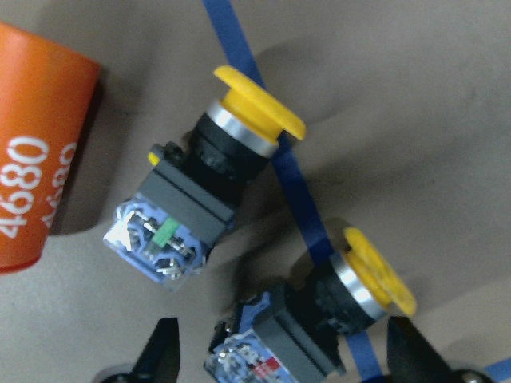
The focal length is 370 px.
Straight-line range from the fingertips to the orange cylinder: thirteen centimetres.
